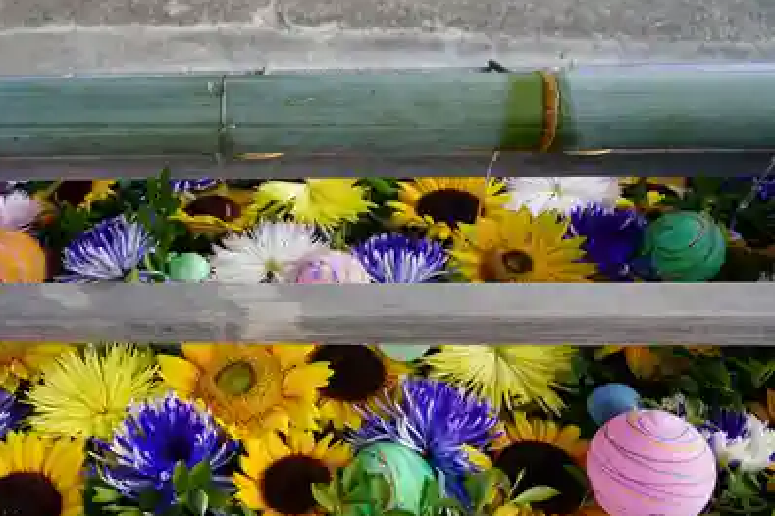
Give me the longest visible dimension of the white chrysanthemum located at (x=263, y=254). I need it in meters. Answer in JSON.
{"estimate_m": 0.09}

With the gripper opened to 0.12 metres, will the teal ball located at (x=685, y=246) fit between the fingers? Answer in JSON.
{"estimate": true}

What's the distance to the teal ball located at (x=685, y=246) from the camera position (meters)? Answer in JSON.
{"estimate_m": 1.21}

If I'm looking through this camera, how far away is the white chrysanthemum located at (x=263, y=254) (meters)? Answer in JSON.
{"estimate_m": 1.25}

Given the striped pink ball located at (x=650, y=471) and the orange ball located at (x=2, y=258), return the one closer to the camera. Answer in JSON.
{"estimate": "striped pink ball"}

